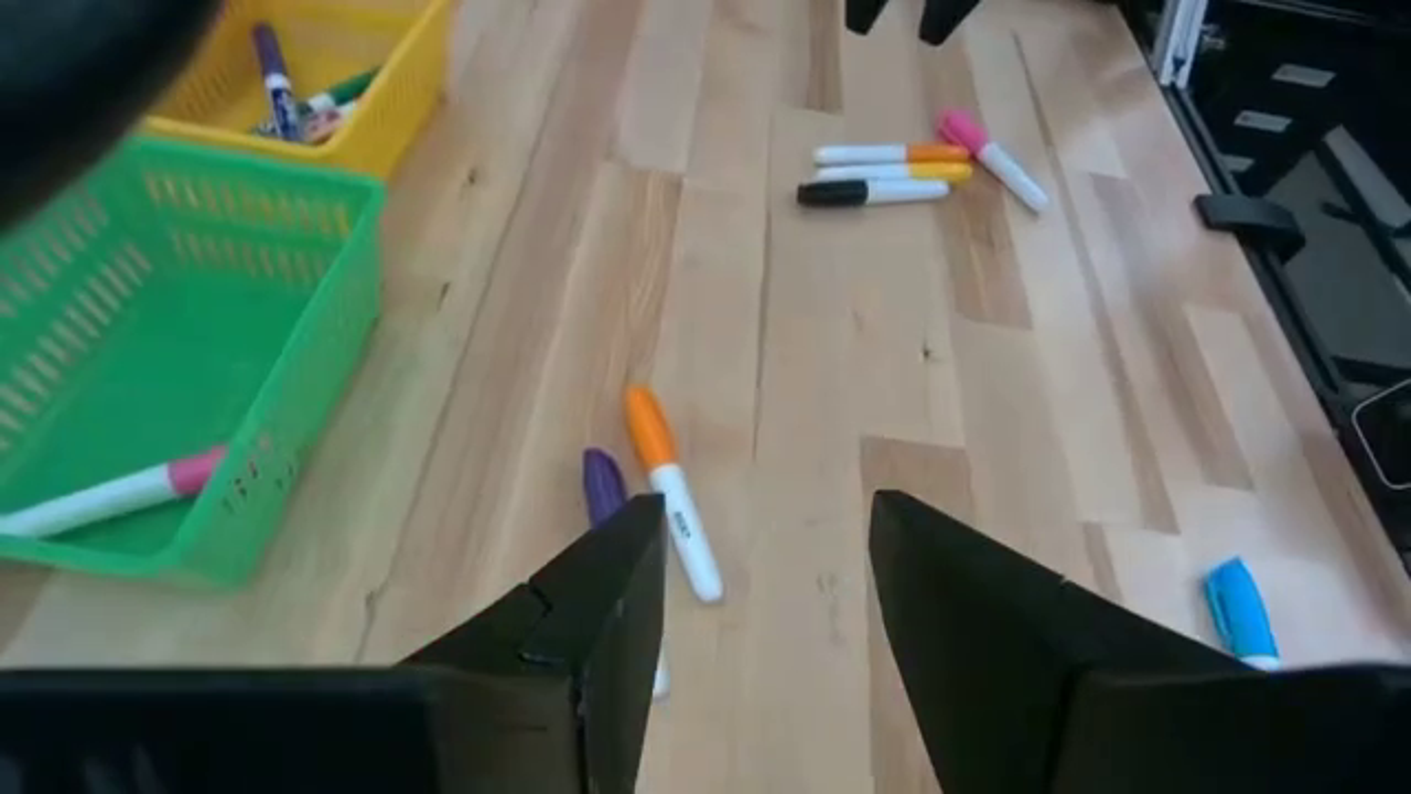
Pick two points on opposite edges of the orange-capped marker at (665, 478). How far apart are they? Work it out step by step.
Physical size ≈ 8.6 cm
Endpoints: (634, 387), (708, 600)
Size in the image = √((708 - 634)² + (600 - 387)²) = 225 px
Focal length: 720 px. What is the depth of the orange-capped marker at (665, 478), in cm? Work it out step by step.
Distance from the camera = focal length × physical size / size in the image = 720 × 8.6 / 225 = 27.5 cm
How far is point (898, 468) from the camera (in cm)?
28.8
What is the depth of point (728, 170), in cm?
37.9
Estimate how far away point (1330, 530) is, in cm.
30.0
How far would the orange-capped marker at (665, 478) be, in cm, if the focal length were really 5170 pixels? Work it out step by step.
Distance from the camera = focal length × physical size / size in the image = 5170 × 8.6 / 225 = 197.6 cm
